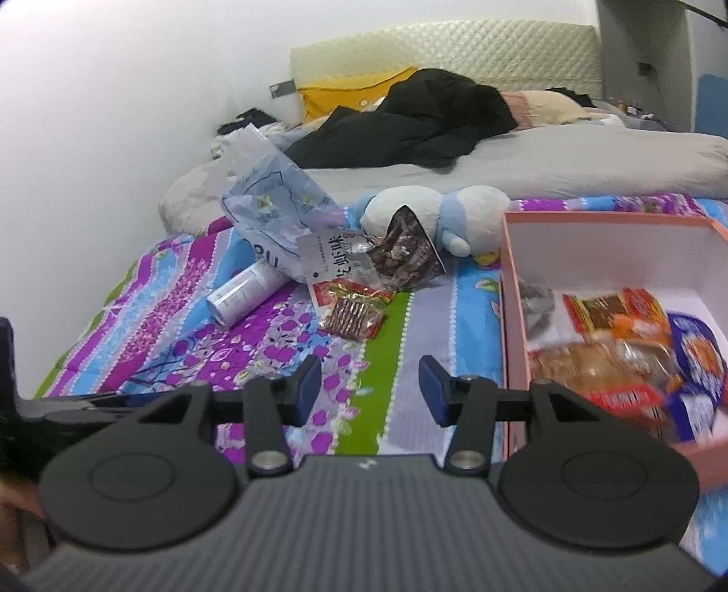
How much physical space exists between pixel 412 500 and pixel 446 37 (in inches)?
76.94

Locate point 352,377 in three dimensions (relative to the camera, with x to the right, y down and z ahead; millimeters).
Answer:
(-19, 104, 357)

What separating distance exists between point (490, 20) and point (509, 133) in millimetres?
1107

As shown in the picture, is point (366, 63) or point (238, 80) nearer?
point (366, 63)

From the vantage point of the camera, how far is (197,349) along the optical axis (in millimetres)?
435

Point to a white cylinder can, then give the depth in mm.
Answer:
[247, 294], 471 mm

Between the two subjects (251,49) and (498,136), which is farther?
(251,49)

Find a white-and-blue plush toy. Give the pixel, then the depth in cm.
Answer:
[447, 218], 45.6 cm

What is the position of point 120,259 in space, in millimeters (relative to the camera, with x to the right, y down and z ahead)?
(-976, -86, 1057)

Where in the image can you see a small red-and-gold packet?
(352, 311)

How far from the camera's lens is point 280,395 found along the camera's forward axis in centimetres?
9.0

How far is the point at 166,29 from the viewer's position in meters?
1.104

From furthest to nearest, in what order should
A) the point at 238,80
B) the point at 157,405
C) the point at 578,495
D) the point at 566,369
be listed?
the point at 238,80, the point at 566,369, the point at 157,405, the point at 578,495

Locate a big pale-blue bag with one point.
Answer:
(273, 205)

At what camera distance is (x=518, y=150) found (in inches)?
28.33

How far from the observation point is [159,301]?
546 mm

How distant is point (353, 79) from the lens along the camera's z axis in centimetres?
158.3

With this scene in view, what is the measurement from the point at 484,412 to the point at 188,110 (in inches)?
74.91

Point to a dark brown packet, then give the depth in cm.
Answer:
[402,254], 44.9 cm

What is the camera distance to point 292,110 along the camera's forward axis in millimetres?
1868

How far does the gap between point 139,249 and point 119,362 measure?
3.148 ft

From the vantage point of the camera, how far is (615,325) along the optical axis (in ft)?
0.966

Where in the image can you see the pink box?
(511, 291)
